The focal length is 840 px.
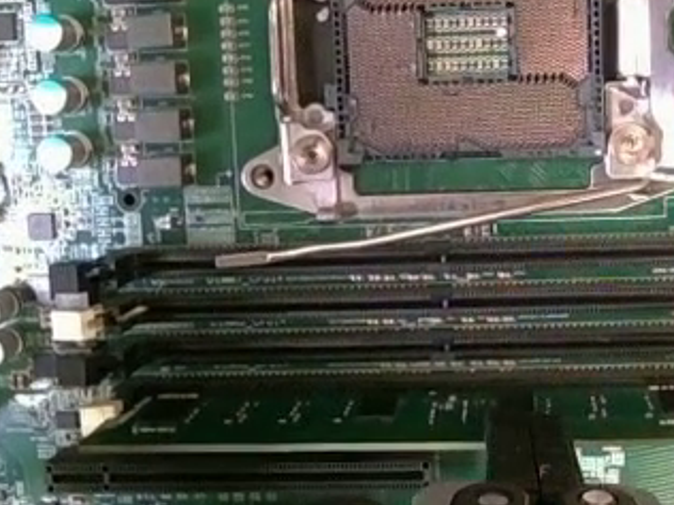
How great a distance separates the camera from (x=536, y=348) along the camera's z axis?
0.188 m

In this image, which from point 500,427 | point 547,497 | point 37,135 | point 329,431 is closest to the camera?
point 547,497

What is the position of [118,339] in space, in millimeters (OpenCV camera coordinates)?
(-48, 19, 199)

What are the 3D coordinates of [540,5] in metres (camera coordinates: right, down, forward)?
(0.044, -0.054, 0.175)

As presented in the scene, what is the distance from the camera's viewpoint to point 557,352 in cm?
18.7

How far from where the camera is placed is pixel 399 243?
0.190 metres

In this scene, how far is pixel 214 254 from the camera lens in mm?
198

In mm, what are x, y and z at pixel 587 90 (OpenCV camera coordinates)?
(54, -35, 175)

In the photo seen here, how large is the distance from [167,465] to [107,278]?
4.6cm

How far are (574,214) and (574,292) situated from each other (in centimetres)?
1.8

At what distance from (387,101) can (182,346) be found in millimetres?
74

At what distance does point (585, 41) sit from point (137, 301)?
0.381 feet

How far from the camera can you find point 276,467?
0.651 feet

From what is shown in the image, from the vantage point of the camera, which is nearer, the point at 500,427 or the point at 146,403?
the point at 500,427

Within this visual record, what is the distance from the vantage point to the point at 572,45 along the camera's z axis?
17.5 cm

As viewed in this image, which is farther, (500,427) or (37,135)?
(37,135)

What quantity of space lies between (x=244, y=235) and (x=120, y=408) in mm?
47

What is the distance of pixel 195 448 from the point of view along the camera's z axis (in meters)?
0.180

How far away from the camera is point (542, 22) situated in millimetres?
176

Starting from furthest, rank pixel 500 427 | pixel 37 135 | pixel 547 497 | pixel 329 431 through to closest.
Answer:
pixel 37 135
pixel 329 431
pixel 500 427
pixel 547 497

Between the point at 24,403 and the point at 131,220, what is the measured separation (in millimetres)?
54

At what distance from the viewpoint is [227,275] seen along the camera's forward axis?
7.85 inches

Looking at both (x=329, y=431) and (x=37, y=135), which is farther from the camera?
(x=37, y=135)
